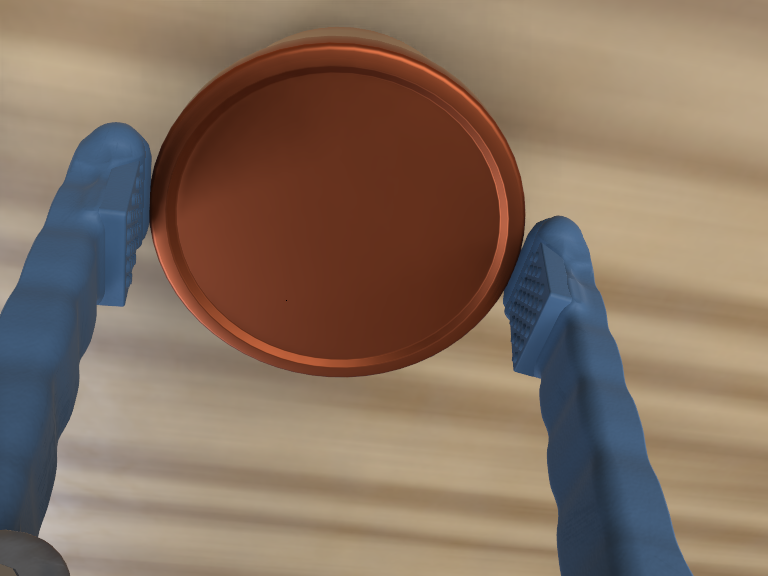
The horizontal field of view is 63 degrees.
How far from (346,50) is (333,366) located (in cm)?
9.8

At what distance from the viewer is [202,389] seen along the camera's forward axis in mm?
292

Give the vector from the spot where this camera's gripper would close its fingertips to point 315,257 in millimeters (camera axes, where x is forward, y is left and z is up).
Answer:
(3, 8, -9)

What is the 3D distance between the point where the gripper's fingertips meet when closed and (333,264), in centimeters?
1.2

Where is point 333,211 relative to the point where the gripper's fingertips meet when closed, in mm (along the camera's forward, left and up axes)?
(-5, 2, 3)

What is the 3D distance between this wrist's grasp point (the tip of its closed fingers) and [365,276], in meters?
0.017

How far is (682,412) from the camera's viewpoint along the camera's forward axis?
312mm

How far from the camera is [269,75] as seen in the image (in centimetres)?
14.8

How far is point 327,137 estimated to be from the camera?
159mm

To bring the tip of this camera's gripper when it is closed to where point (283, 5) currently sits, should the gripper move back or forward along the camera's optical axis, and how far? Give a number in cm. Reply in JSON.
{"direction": "forward", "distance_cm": 2.6}

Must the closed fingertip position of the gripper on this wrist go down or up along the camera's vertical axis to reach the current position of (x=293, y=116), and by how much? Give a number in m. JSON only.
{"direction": "up", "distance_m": 0.025}

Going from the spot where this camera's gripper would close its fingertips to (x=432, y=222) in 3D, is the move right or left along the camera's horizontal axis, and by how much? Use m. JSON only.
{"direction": "right", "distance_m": 0.025}

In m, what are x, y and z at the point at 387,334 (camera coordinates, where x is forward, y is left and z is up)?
(0.195, -0.001, -0.015)

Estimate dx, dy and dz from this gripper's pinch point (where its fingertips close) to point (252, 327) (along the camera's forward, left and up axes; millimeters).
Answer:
(16, 29, -30)

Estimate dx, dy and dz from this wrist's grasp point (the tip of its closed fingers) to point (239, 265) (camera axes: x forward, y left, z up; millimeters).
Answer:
(4, 30, -11)

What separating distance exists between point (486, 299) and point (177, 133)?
0.321 ft

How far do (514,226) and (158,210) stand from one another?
0.097 metres

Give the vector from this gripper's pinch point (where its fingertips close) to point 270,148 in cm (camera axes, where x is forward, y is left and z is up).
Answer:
(-1.5, 1.7, 1.8)

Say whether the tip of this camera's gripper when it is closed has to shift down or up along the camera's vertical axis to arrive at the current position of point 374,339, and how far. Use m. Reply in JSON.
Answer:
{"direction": "down", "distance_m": 0.034}

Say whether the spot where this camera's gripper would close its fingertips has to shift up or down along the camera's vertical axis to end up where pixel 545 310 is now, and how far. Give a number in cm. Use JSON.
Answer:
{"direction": "down", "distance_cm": 2.3}
